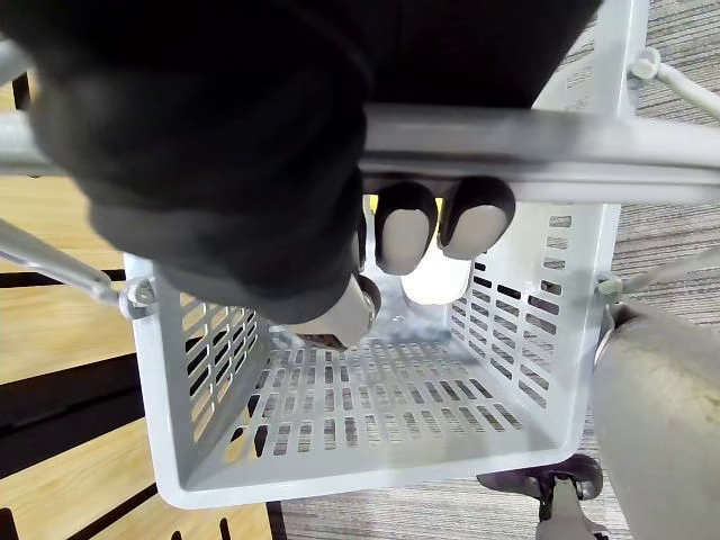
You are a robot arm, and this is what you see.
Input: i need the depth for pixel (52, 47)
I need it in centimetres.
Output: 3.8
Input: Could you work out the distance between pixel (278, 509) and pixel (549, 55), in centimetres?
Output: 99.4
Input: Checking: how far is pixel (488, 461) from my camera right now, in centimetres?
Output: 23.0
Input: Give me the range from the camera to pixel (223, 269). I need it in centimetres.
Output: 6.5
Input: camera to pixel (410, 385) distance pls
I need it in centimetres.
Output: 31.0
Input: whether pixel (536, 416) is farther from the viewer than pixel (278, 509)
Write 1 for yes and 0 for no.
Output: 0
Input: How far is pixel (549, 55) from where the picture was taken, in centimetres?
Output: 5.8
